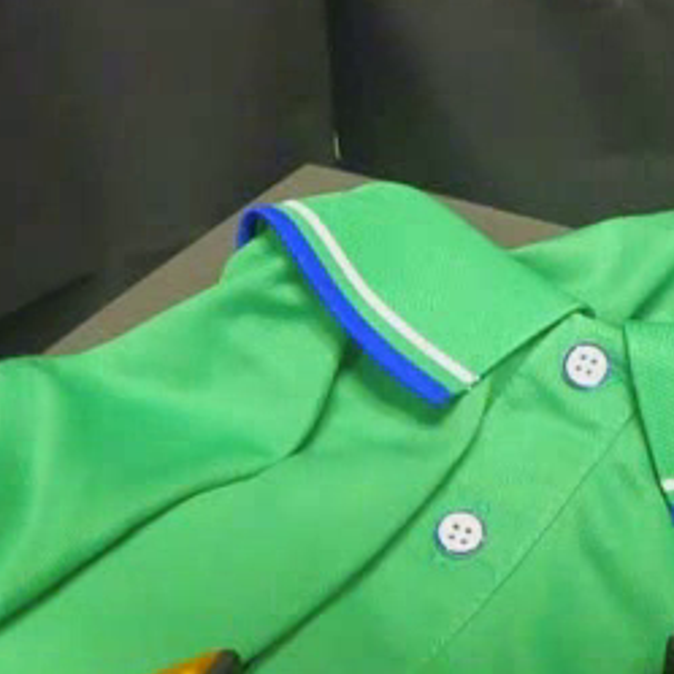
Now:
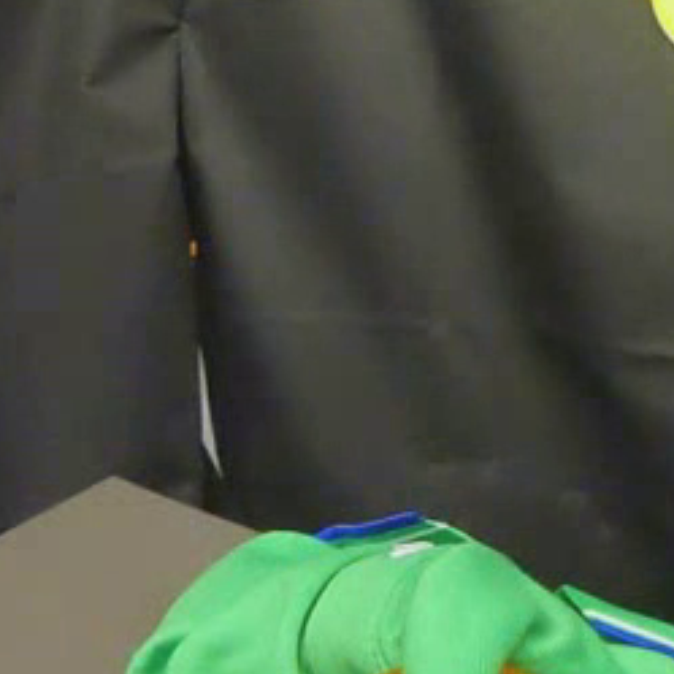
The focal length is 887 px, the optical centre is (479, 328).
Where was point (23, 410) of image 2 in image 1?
[121, 130]
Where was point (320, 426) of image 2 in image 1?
[470, 115]
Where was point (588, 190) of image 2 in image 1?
out of view
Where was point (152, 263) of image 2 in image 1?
out of view
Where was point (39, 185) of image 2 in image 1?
out of view
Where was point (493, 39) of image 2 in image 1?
out of view
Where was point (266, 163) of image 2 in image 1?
out of view
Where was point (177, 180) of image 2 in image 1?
out of view
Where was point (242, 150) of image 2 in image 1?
out of view
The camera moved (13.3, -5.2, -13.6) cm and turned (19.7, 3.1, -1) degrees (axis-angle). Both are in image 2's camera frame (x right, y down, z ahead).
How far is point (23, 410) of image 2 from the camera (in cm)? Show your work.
In image 1: (121, 130)
Lens distortion: too large to triangulate
Depth: about 81.2 cm
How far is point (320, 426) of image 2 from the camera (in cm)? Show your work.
In image 1: (470, 115)
Lens distortion: too large to triangulate
Depth: about 99.4 cm
